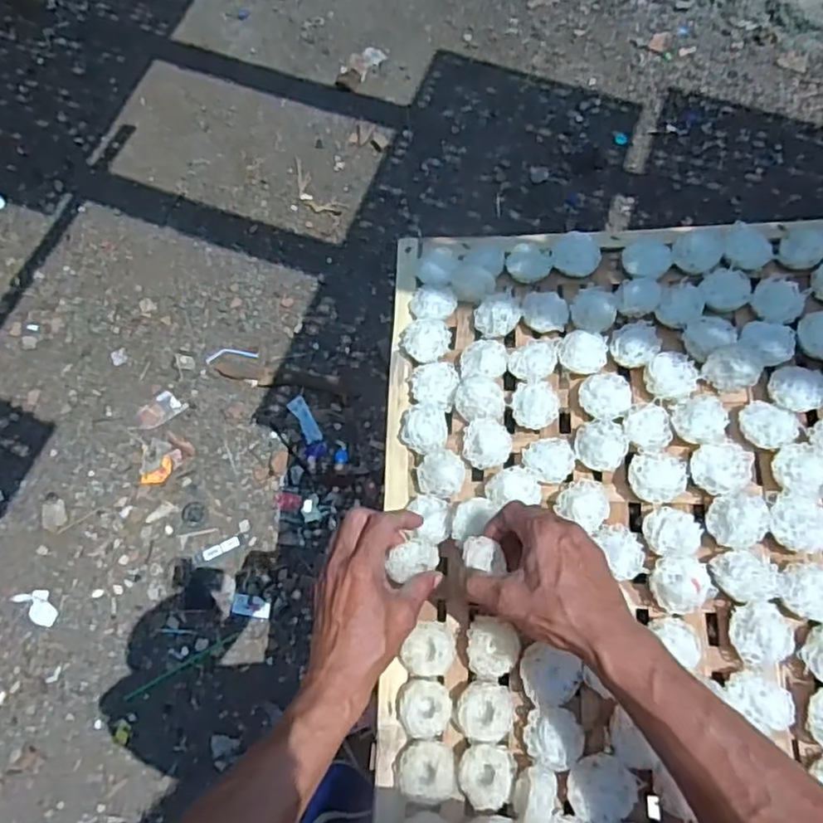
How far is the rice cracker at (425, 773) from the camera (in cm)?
53.3
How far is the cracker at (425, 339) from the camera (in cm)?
68.1
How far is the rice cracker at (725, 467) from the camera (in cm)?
58.2
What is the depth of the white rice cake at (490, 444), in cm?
62.9
